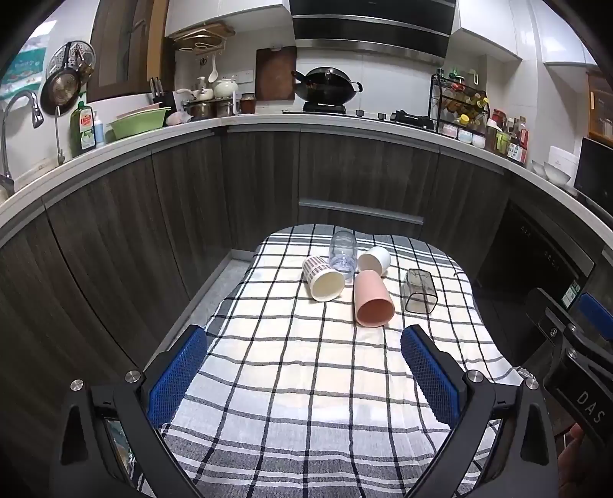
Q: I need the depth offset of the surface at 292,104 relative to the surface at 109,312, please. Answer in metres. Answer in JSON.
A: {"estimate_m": 0.763}
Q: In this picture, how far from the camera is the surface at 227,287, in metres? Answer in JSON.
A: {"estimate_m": 1.165}
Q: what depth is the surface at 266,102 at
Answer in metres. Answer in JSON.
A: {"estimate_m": 1.279}
